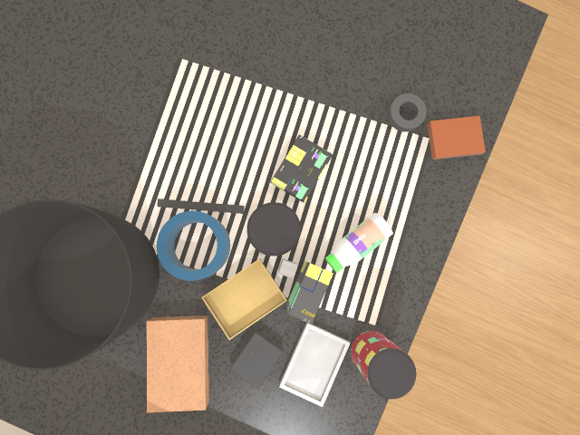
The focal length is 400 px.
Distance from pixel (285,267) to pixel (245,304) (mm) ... 116 mm
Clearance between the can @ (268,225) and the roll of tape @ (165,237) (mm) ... 31 mm
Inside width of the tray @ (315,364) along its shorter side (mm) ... 63 mm
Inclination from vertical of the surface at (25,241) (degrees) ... 4°
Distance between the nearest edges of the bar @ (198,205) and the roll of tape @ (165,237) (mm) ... 5 mm
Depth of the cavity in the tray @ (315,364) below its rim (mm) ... 8 mm
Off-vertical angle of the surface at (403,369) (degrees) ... 90°
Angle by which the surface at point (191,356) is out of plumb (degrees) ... 90°
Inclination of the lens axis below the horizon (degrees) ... 85°
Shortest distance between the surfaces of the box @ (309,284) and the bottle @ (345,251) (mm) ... 11 mm
